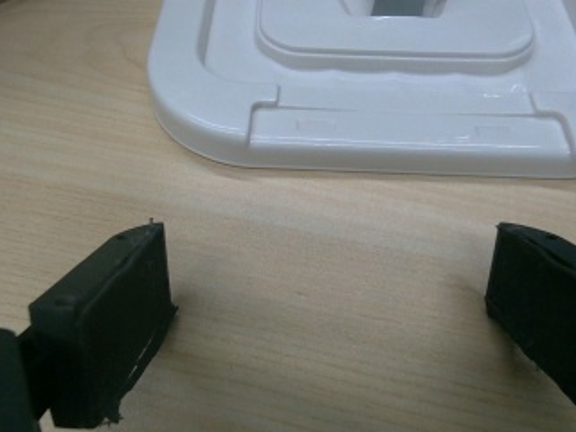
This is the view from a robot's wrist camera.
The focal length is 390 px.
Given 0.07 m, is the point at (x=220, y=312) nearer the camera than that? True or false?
false
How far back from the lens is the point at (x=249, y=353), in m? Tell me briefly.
0.095 m.
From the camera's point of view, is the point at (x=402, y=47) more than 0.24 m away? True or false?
false
